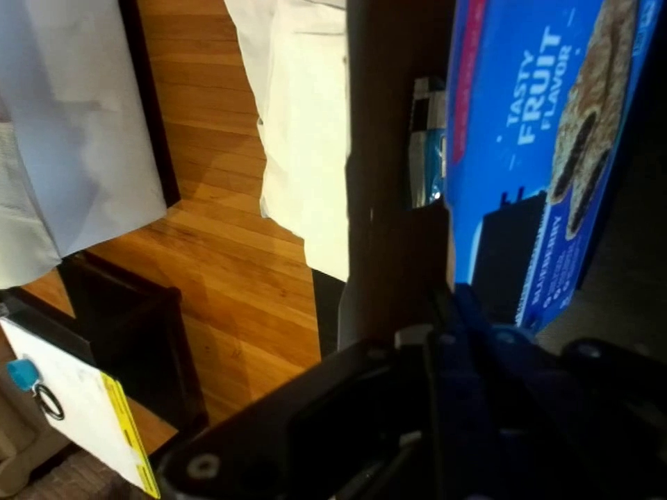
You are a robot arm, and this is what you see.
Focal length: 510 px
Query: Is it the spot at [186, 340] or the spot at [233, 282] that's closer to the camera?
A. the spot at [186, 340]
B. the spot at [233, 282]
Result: B
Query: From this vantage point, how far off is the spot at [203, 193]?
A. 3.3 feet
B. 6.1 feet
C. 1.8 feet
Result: B
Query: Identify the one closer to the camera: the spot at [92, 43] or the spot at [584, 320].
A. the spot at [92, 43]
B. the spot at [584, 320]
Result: B
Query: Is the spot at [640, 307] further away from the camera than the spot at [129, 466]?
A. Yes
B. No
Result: B
